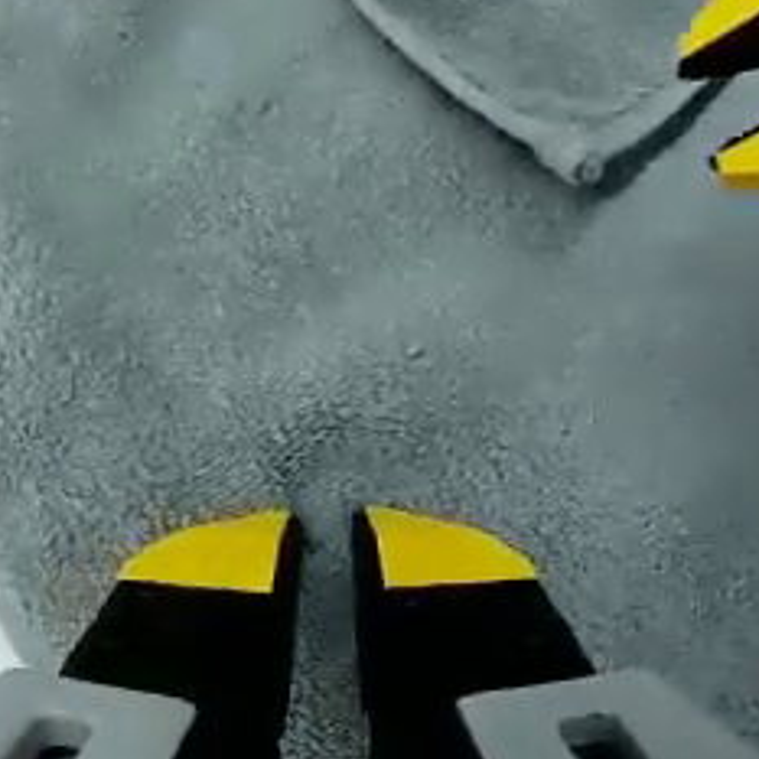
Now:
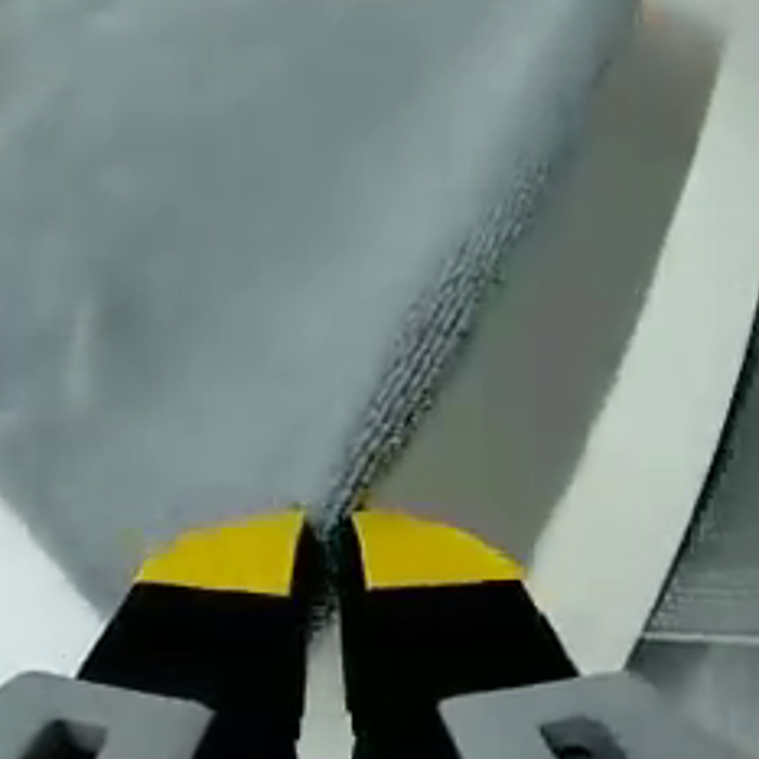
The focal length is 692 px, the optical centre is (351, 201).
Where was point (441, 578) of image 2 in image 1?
on the gripper
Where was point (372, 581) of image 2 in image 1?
on the gripper
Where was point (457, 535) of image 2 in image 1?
on the gripper
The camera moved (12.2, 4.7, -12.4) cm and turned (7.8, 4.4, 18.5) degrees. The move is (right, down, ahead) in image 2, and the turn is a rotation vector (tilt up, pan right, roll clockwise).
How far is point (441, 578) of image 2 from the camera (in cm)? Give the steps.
Match in image 1: it moves with the camera, so can't triangulate
Depth by eye ≈ 8.1 cm
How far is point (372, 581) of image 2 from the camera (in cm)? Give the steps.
Match in image 1: it moves with the camera, so can't triangulate
Depth by eye ≈ 8.0 cm
